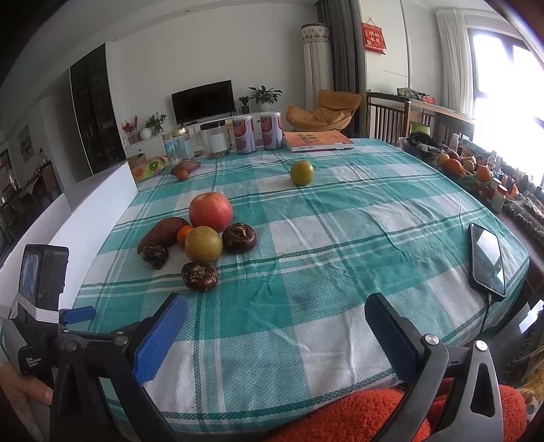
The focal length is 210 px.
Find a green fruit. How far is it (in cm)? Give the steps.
Position in the image: (302, 172)
Edges: (289, 173), (313, 173)
Apparent size = 313 - 289 = 24 px
Real size ~ 4.8 cm
Depth = focal length * real size / apparent size = 210 * 4.8 / 24 = 42.0 cm
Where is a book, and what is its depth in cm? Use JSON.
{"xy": [318, 140], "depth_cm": 60.0}
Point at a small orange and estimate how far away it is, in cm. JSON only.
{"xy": [182, 174], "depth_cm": 49.6}
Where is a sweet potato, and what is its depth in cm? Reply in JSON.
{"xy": [163, 232], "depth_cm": 28.0}
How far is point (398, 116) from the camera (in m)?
1.634
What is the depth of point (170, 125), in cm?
247.0
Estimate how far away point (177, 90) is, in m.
2.181
